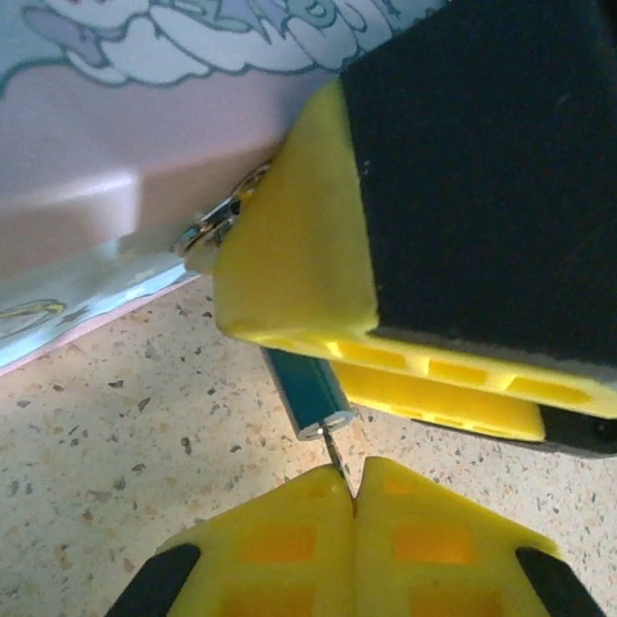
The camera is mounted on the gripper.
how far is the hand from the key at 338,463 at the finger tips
Something like 0.3in.

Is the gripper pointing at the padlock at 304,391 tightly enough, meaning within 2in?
yes

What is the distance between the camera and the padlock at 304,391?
Around 3.7in.

